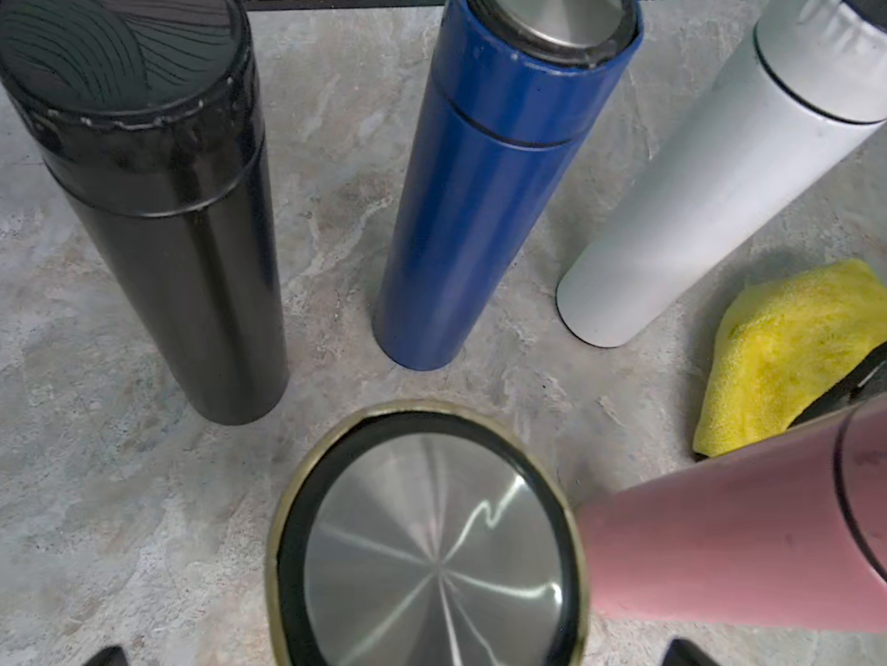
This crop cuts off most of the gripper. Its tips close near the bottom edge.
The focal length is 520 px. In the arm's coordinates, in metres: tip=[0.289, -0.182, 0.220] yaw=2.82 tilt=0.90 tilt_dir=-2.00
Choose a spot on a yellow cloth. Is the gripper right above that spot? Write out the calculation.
Yellow cloth: at (801, 328)
Going straight down, the gripper lands at: (343, 631)
Gap right in the image ≈ 0.299 m
Gap up in the image ≈ 0.170 m
Image right, in the arm's axes = (cos(yaw), sin(yaw)) = (cos(2.82), sin(2.82)) = (-0.949, 0.316)
Image up, in the arm's axes = (-sin(yaw), cos(yaw)) = (-0.316, -0.949)
Move = gap right × image right + gap up × image up = 0.299 × (-0.949, 0.316) + 0.170 × (-0.316, -0.949) = (-0.337, -0.067) m
New position = tip + move = (0.289, -0.182) + (-0.337, -0.067) = (-0.048, -0.249) m
Length of the move = √((-0.337)² + (-0.067)²) = 0.344 m
Lined up (within 0.02 m)? 0.344 ≥ 0.02, so no
